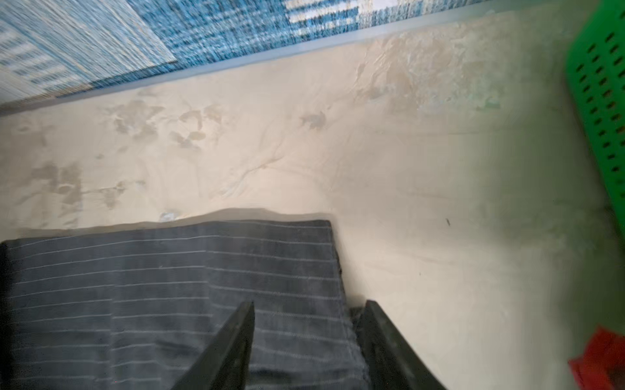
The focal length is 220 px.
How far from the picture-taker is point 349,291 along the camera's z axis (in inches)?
6.50

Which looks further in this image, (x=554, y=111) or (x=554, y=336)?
(x=554, y=111)

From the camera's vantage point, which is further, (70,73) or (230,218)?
(70,73)

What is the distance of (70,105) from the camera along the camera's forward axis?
0.27 m

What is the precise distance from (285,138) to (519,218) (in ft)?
0.61

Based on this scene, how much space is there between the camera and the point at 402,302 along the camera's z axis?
0.16m

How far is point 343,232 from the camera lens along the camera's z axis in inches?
6.84

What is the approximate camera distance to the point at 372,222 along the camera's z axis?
0.561ft

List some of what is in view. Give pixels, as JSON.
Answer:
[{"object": "green mesh basket", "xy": [599, 84]}]

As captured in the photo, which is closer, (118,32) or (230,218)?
(230,218)

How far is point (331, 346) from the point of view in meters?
0.14

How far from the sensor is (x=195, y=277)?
186 mm

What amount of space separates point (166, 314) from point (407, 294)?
19.4 cm

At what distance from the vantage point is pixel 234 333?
0.07 meters

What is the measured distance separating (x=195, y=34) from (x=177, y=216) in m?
0.18

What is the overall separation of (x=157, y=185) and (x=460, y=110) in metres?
0.28

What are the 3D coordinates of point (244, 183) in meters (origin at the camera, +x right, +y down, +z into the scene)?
(-0.059, -0.008, 0.199)

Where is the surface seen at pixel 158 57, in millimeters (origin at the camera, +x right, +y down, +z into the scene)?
(-174, -146, 254)
